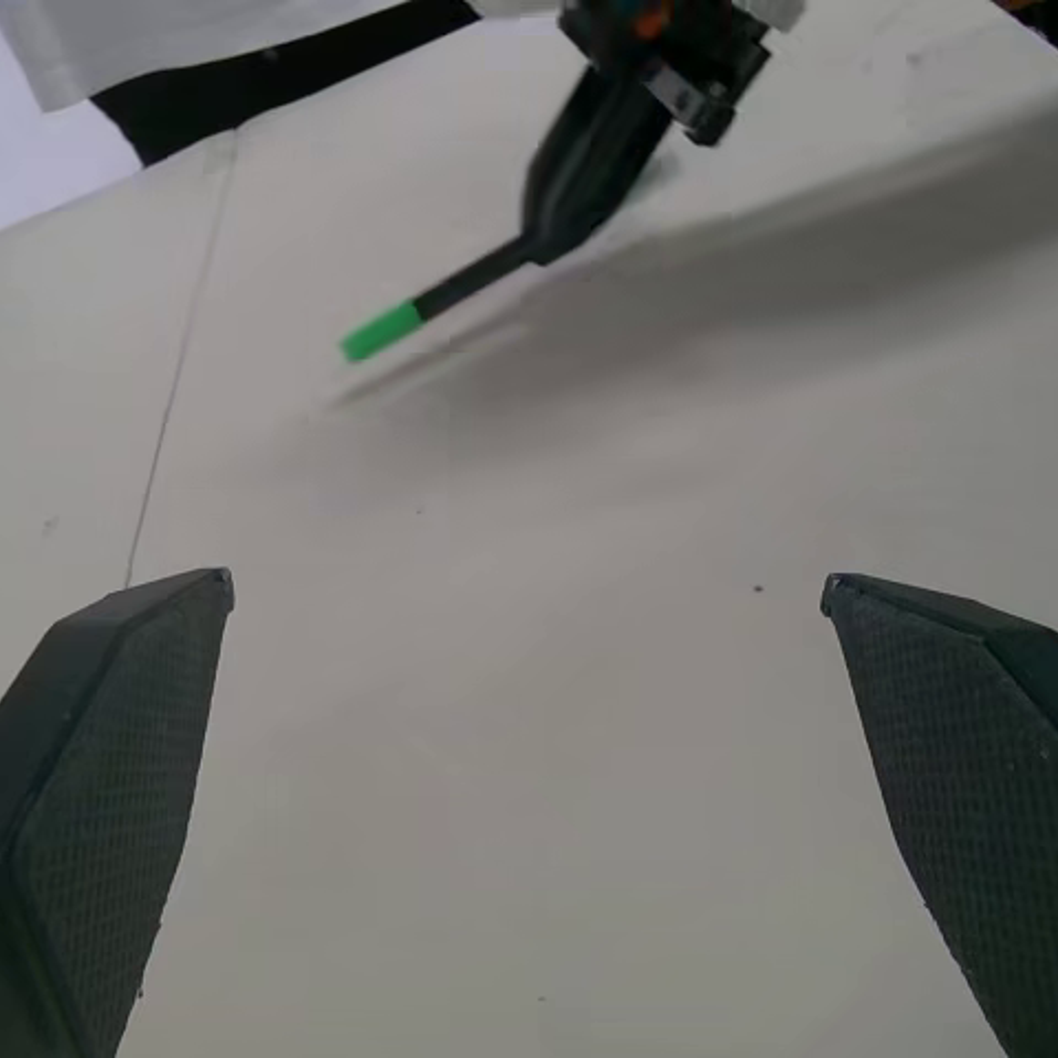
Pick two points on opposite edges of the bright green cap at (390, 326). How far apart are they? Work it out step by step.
Actual span ≈ 3.5 cm
Edge pixels: (344, 355), (416, 311)
Span in pixels = √((416 − 344)² + (355 − 311)²) = 84 px
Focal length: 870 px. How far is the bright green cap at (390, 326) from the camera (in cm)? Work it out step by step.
Depth = focal length × actual span ÷ span in pixels = 870 × 3.5 ÷ 84 = 36.2 cm
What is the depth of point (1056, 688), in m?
0.068
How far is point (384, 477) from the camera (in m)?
0.309
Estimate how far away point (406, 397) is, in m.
0.331
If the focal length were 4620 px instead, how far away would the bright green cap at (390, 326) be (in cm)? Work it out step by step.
Depth = focal length × actual span ÷ span in pixels = 4620 × 3.5 ÷ 84 = 192.5 cm
